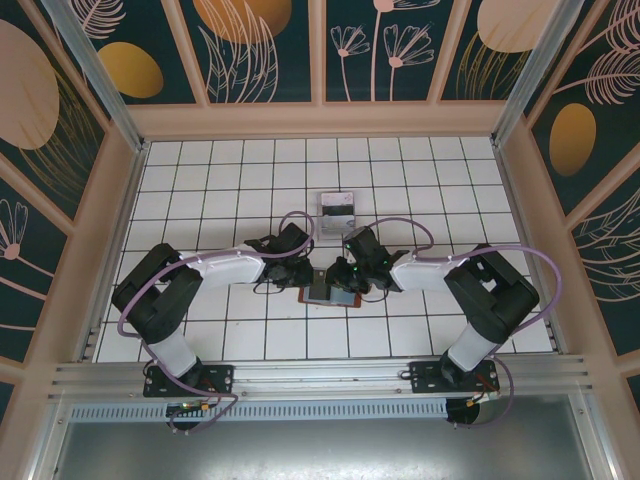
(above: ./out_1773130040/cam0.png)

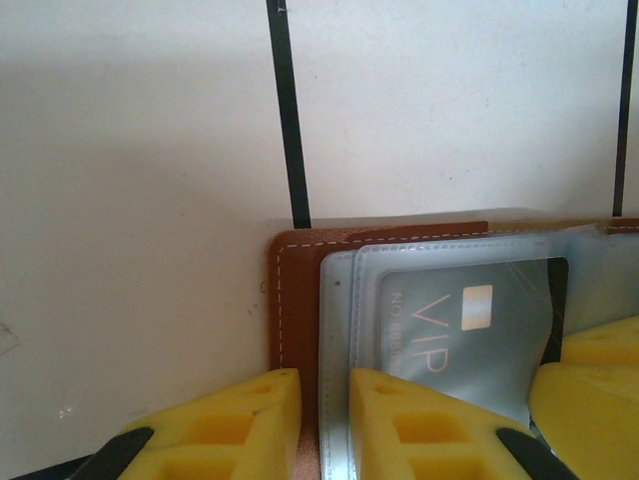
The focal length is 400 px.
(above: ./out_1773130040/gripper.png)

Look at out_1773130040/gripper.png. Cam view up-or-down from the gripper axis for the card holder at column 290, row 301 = up
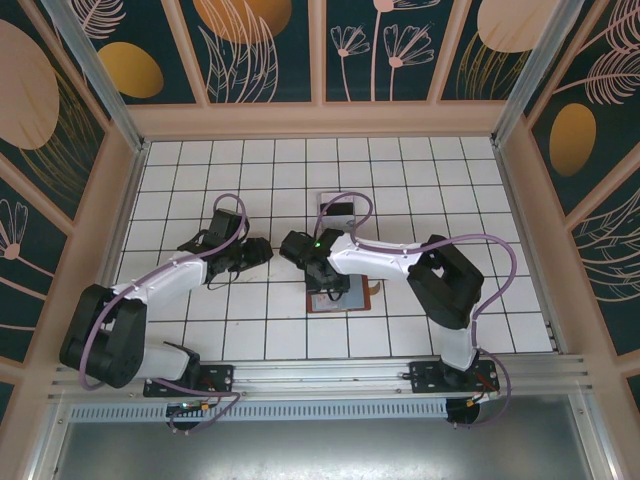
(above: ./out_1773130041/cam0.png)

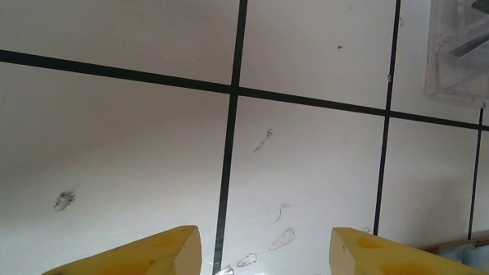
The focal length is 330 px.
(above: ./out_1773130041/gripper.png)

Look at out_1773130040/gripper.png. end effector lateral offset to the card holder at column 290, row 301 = left 0.3 inches
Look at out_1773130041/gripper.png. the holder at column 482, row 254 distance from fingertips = 8.9 inches
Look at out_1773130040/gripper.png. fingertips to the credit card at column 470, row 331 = right 1.4 inches, up 0.3 inches, forward 0.4 inches
